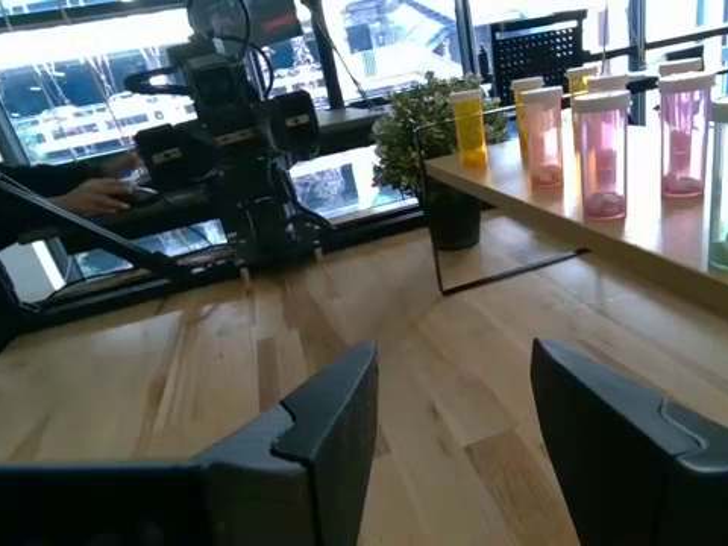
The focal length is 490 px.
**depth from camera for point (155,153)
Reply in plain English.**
I'd say 53.6 cm.

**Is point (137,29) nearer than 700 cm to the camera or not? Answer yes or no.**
Yes.

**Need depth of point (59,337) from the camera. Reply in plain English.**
67.0 cm from the camera.

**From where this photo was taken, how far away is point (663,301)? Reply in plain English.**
Close to 43.0 cm.

